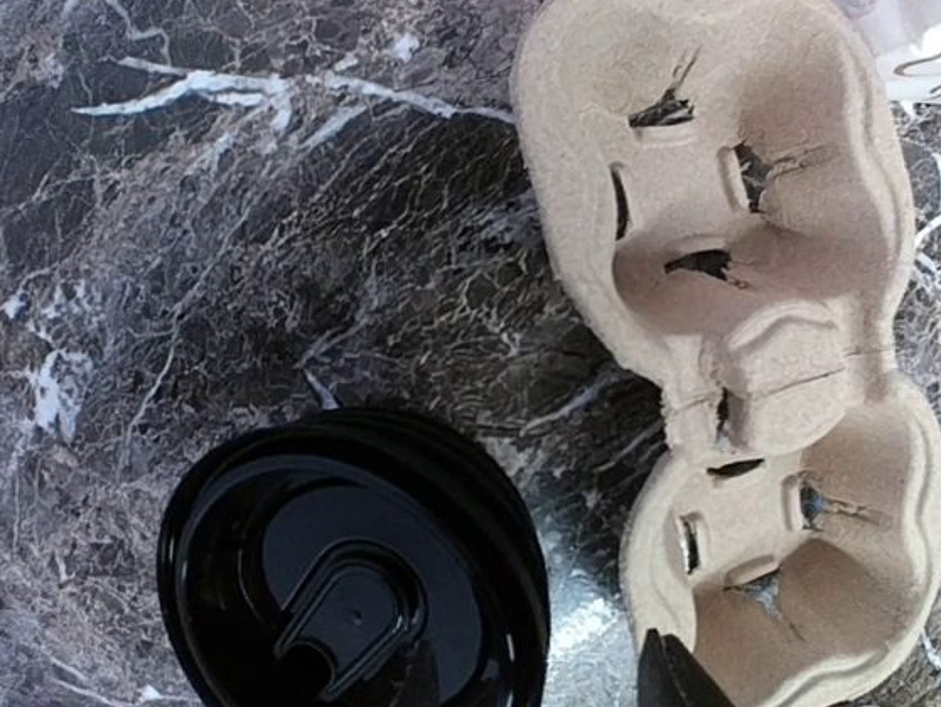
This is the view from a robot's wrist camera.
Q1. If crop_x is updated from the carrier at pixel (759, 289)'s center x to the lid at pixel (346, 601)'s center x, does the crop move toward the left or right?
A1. left

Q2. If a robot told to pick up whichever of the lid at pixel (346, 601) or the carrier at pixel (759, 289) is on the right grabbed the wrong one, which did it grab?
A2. the lid

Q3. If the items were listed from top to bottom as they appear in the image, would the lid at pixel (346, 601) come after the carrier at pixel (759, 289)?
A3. yes

